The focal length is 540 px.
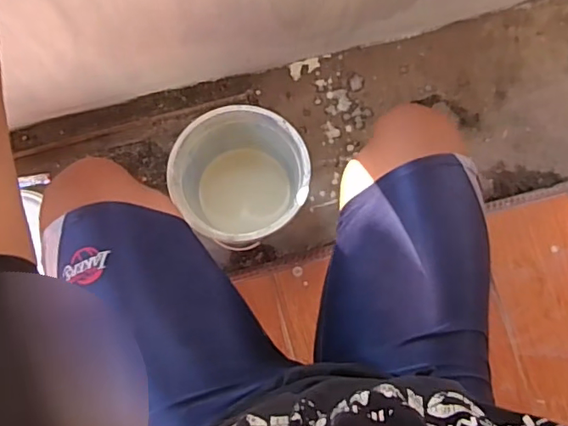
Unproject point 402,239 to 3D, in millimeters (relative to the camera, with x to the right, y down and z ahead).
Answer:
(140, 31, 629)

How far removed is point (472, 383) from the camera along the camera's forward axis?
2.029 feet

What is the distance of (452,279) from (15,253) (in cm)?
48.6

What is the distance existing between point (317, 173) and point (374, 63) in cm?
26.3

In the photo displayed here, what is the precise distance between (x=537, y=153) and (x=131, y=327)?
85.1 cm

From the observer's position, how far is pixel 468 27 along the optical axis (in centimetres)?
109.5

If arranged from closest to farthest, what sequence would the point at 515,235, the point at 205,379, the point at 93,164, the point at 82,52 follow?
the point at 205,379 < the point at 93,164 < the point at 82,52 < the point at 515,235

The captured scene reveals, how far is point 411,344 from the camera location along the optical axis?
62.0cm

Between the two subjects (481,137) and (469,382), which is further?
(481,137)

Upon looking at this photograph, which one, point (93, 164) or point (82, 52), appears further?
point (82, 52)

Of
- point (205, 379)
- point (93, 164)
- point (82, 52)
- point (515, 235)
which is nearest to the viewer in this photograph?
point (205, 379)

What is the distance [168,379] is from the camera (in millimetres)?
587

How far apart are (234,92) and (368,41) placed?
286 millimetres

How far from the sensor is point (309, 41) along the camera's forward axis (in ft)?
3.35

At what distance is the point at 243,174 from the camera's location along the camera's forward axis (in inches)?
40.93

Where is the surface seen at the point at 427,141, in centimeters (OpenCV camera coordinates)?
(17.8, -8.9, 66.5)

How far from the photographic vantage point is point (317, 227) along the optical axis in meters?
1.02

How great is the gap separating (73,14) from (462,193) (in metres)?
0.57

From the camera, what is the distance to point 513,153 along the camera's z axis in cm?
106.0

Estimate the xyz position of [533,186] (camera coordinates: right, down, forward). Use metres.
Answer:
(0.489, -0.052, 1.047)

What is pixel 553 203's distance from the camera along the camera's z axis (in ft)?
3.30

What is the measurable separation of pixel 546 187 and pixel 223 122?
64.0cm
